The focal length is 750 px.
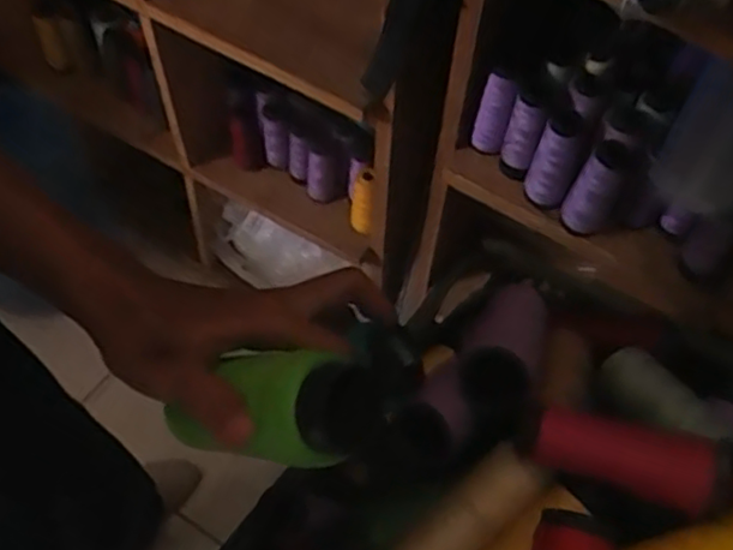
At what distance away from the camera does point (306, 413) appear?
0.318 metres

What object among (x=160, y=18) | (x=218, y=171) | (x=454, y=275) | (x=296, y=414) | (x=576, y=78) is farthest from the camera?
(x=218, y=171)

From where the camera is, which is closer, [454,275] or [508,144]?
[454,275]

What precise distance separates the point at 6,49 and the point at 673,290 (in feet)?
3.468

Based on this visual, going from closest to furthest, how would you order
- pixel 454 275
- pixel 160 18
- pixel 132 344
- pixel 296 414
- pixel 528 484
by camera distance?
pixel 296 414
pixel 132 344
pixel 528 484
pixel 454 275
pixel 160 18

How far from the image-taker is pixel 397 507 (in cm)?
47.4

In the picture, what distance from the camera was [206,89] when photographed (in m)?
1.110

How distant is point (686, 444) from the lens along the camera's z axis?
405 millimetres

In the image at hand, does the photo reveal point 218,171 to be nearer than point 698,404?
No

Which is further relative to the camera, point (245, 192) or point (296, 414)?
point (245, 192)

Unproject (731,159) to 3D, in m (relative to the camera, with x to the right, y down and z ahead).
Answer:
(0.368, -0.117, 0.734)

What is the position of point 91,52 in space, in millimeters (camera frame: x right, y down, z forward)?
(-425, -346, 1221)

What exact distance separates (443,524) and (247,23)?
0.667m

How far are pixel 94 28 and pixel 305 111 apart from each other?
0.385 metres

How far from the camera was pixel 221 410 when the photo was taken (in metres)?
0.329

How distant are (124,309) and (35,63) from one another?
1.040 m

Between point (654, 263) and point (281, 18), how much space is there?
520 mm

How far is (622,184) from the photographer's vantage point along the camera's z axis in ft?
2.308

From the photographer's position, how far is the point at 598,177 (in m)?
0.717

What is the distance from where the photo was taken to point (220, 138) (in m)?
1.155

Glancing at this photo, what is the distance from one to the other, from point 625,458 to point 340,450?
188 millimetres

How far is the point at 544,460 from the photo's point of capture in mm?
440

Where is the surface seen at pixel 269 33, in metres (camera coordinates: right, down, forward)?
(-0.113, -0.286, 0.909)
